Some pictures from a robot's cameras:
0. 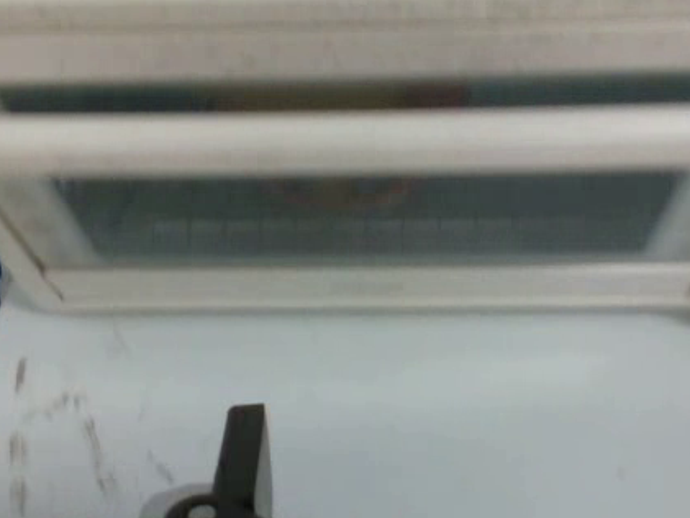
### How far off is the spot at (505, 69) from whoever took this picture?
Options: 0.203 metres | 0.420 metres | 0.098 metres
0.420 metres

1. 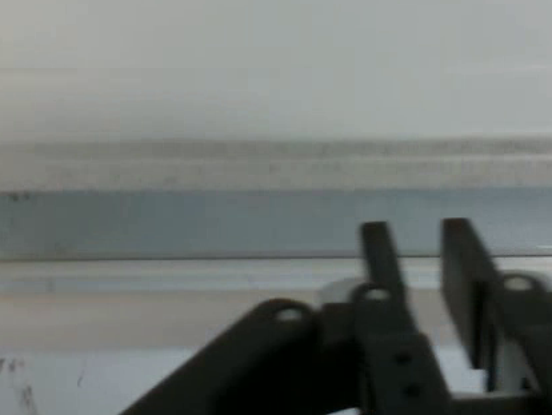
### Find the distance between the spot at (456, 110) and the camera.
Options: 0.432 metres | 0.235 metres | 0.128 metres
0.235 metres

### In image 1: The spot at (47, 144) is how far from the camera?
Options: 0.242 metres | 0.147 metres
0.242 metres

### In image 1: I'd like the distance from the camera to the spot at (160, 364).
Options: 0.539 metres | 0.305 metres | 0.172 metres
0.539 metres

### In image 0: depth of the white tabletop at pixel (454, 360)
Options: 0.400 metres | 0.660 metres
0.660 metres

